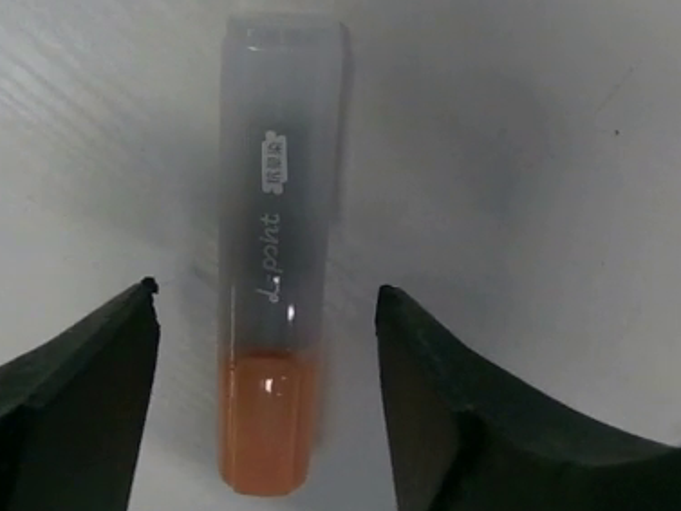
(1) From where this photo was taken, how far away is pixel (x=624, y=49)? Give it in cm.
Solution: 14 centimetres
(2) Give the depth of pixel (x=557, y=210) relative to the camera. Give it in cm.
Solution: 16 centimetres
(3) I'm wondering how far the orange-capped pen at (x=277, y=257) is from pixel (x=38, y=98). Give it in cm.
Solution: 6 centimetres
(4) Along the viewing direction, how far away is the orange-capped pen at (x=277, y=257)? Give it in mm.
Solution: 154 millimetres
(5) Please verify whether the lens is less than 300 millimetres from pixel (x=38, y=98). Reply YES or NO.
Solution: YES
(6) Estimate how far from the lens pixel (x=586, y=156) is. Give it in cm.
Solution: 16 centimetres
